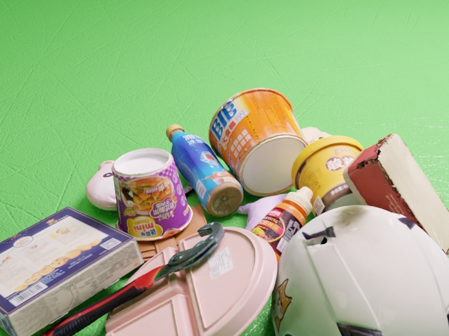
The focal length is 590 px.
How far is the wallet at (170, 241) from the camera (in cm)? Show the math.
Edges: (141, 255), (204, 215)
Actual size ≈ 10.7 cm
Size in pixels = √((204 − 141)² + (255 − 215)²) = 75 px
Depth = focal length × actual size / size in pixels = 590 × 10.7 / 75 = 84.2 cm
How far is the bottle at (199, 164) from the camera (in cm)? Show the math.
Edges: (169, 125), (233, 212)
Actual size ≈ 17.3 cm
Size in pixels = √((233 − 169)² + (212 − 125)²) = 108 px
Depth = focal length × actual size / size in pixels = 590 × 17.3 / 108 = 94.5 cm
